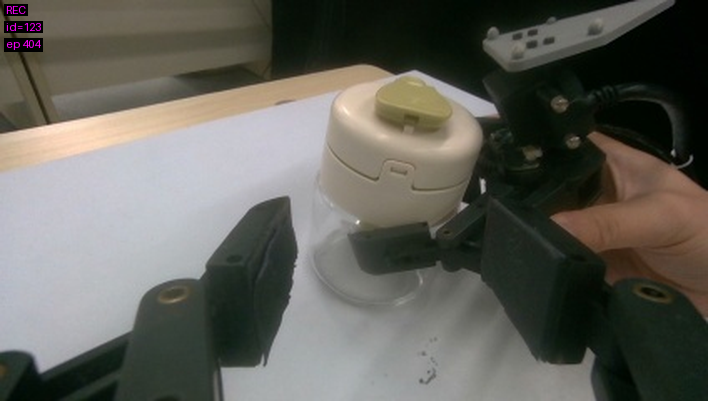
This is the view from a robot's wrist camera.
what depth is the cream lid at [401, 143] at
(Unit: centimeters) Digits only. 15.6
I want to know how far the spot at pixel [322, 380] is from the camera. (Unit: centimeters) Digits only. 18.6
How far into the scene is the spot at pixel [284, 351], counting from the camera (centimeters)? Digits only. 19.4
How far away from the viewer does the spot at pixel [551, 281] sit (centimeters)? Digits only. 7.2
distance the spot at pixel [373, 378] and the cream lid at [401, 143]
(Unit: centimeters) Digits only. 12.4
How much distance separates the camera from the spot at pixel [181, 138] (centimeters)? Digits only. 33.6
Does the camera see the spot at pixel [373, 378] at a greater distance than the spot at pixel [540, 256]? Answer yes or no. Yes.
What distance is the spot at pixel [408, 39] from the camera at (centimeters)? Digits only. 88.5
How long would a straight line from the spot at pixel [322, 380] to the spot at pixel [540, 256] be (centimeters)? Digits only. 14.7
